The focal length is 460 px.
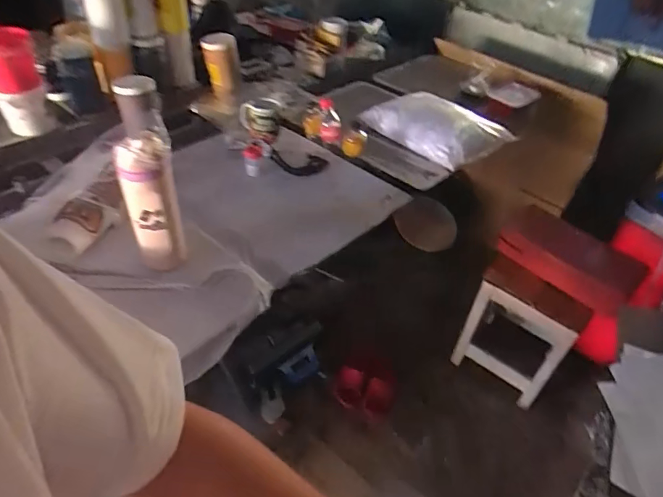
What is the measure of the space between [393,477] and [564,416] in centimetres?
62.0

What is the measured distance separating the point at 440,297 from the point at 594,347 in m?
0.86

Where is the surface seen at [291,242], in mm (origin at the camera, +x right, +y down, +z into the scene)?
(-83, -13, 956)

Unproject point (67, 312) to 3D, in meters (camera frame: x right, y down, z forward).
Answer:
(-0.158, 0.038, 0.277)

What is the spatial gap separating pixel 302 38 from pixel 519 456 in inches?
62.37

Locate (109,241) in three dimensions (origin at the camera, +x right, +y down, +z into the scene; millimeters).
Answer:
(-459, -14, 956)

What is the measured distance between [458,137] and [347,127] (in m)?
0.30

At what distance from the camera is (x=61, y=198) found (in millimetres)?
1008

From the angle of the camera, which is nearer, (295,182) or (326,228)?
(326,228)

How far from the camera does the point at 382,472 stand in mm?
1349

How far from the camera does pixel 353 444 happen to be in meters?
1.39

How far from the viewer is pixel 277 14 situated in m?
1.87

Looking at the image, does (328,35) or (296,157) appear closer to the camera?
(296,157)

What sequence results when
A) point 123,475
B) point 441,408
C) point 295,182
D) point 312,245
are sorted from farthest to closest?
point 441,408 > point 295,182 > point 312,245 > point 123,475

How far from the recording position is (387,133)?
1.29m

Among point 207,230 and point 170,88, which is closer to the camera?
point 207,230

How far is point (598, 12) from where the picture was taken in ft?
5.31

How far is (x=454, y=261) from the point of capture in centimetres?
207.5

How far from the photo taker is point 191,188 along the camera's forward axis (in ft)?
3.56

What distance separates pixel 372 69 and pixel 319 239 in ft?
2.82

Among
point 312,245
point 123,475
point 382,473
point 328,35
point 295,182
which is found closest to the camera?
point 123,475

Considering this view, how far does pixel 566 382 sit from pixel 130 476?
152.5 cm

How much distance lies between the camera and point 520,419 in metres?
1.56
